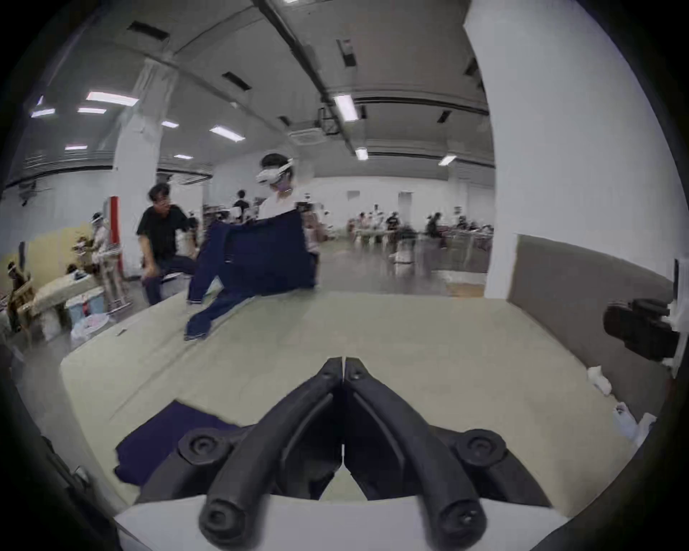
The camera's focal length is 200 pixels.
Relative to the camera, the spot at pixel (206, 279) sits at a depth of 0.87 meters.
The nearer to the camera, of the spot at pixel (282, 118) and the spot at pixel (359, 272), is the spot at pixel (359, 272).
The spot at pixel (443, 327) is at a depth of 0.70 meters.
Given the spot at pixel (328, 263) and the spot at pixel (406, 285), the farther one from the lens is the spot at pixel (328, 263).
